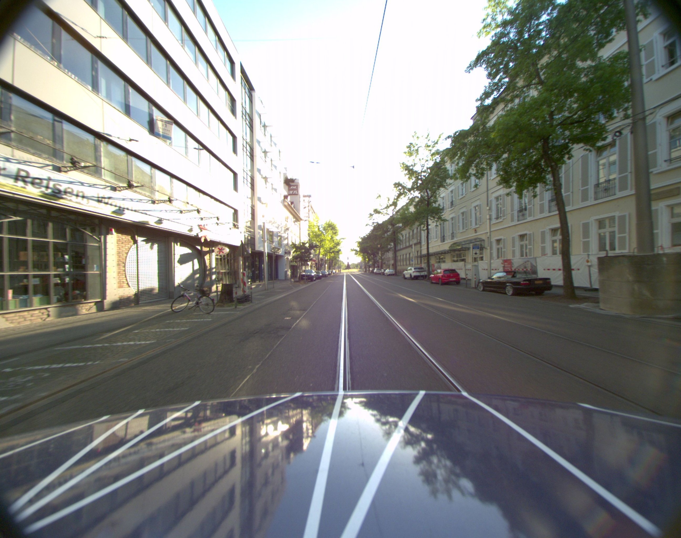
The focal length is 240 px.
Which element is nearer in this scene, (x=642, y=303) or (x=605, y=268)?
(x=642, y=303)

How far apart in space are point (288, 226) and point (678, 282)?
37190 mm

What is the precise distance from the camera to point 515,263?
18.5 metres

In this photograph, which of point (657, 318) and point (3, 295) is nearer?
point (657, 318)

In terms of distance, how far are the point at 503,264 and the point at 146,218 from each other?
23858 millimetres

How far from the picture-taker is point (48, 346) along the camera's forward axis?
5.62 m

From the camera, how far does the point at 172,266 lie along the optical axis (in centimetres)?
1306

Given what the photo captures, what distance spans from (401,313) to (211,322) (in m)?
6.60

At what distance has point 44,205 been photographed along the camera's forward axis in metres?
7.11

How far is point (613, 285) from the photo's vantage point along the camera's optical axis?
25.4ft

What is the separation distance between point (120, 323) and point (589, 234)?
22337mm

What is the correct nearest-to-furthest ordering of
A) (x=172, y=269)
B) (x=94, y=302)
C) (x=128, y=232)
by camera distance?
(x=94, y=302) < (x=128, y=232) < (x=172, y=269)

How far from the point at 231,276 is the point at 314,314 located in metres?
14.1

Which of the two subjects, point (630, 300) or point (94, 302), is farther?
point (94, 302)

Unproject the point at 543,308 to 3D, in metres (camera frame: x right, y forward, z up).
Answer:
(8.00, 9.50, -1.44)

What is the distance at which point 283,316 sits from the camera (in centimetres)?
874

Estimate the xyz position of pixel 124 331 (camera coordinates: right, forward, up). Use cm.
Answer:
(-623, 685, -172)

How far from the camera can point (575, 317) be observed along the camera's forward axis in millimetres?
7554

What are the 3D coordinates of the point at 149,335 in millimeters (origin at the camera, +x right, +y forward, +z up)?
(-5204, 6462, -1728)

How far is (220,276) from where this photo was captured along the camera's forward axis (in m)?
19.2

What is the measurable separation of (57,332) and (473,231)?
3002 cm

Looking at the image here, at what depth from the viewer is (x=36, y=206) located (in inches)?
274

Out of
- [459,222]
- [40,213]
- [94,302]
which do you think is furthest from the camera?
[459,222]
